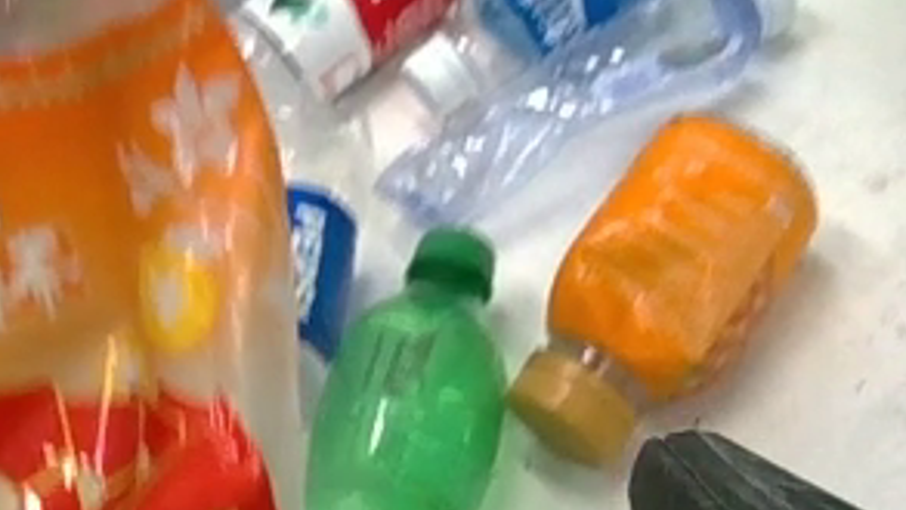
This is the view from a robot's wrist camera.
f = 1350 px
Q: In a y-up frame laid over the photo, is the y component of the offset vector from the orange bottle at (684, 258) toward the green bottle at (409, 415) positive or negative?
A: negative
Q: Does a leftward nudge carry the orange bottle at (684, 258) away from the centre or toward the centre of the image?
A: toward the centre
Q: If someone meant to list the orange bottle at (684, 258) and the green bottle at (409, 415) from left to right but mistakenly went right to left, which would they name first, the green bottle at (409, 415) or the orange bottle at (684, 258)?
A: the orange bottle
